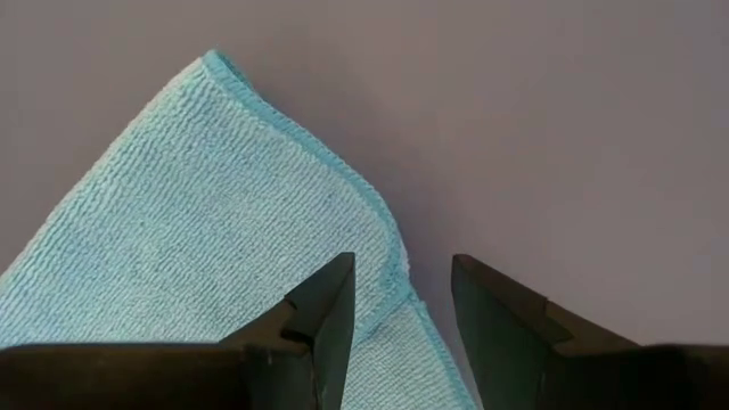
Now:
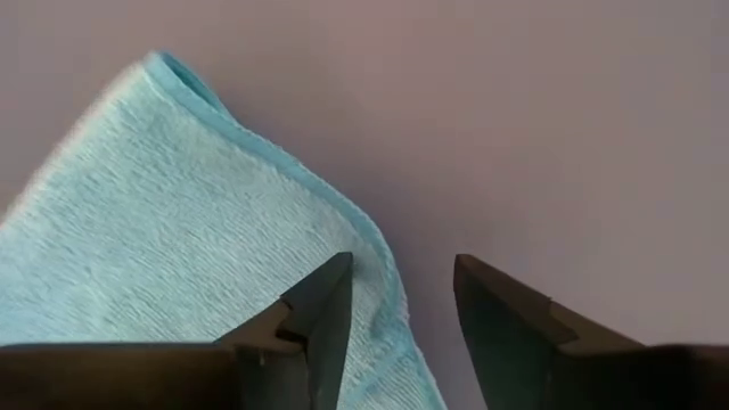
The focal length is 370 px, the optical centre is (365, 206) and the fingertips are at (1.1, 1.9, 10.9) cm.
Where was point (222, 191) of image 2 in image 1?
[255, 163]
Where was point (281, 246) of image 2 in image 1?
[302, 210]
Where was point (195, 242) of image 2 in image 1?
[230, 204]
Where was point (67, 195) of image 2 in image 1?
[132, 160]
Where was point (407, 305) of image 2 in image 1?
[408, 259]
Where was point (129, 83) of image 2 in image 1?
[190, 72]
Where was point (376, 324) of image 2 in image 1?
[382, 273]
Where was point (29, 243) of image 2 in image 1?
[100, 199]
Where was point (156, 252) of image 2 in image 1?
[198, 212]
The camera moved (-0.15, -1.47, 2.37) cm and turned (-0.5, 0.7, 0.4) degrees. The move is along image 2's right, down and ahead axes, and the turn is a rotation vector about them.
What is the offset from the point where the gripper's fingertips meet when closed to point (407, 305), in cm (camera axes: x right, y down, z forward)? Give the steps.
Same point in image 1: (408, 259)
Lens distortion: small
Corrected for the turn = (408, 259) rotated by (0.5, -0.7, -0.4) degrees = (404, 255)
Parallax in y = 255 - 305 = -50 px
Pixels from centre = 255 - 206 = 49 px
Depth = (focal length * move down - pixels from centre * move ahead) / parallax = (370 * (-1.47) - 49 * 2.37) / (-50) = (-543.9 - 116.13) / (-50) = -660.03 / (-50) = 13.2 cm
Right of the camera = (x - centre x) * depth / focal length = (407 - 365) * 13.2 / 370 = 1.5 cm
Down from the camera = (y - centre y) * depth / focal length = (305 - 206) * 13.2 / 370 = 3.5 cm
From the fingertips = (right, down, depth) - fingertips = (1.5, 3.5, 13.2) - (1.1, 1.9, 10.9) = (0.4, 1.6, 2.3) cm
Between the fingers? no
